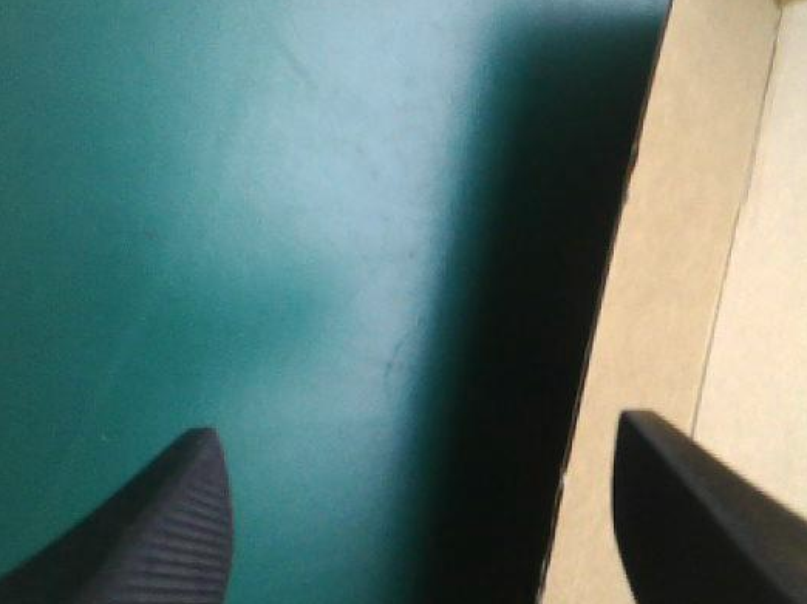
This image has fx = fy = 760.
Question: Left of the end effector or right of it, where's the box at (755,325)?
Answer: I'd say right.

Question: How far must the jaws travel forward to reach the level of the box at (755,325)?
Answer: 0.155 m forward.

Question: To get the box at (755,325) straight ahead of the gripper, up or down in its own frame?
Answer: Go down.

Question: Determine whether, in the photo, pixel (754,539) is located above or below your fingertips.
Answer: In the photo, pixel (754,539) is below the fingertips.

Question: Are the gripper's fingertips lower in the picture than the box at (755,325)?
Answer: Yes.

